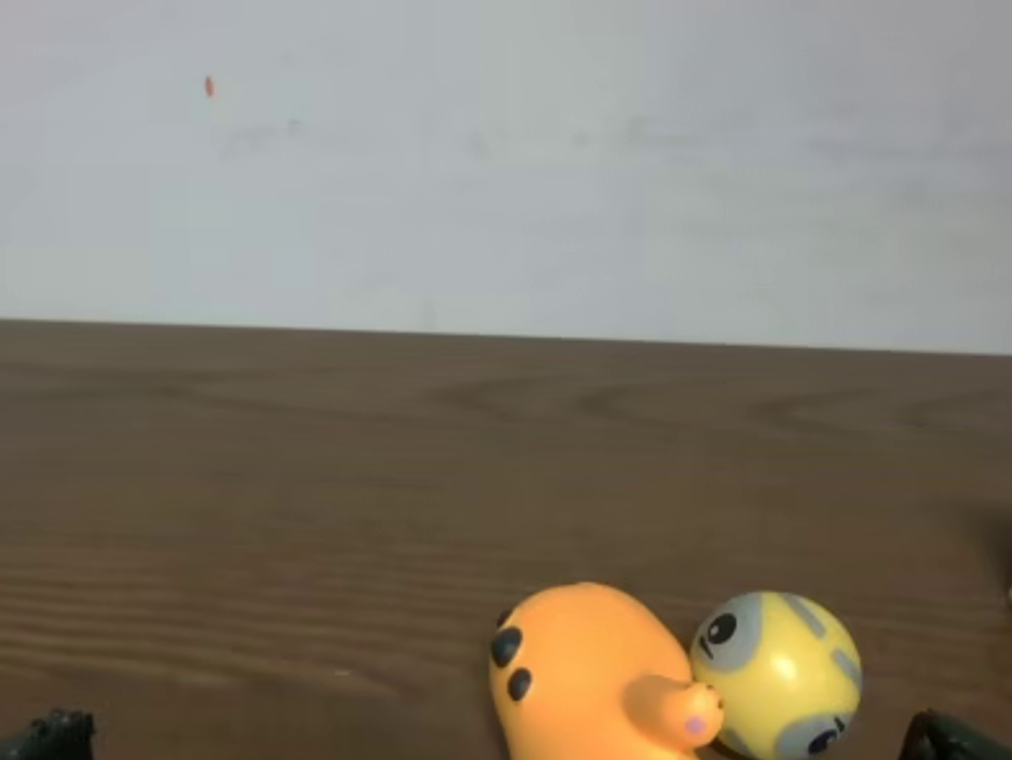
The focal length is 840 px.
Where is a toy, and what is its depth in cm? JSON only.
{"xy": [773, 647], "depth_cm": 28.1}
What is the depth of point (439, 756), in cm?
29.6
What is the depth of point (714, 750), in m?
0.302
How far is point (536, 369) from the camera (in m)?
0.566
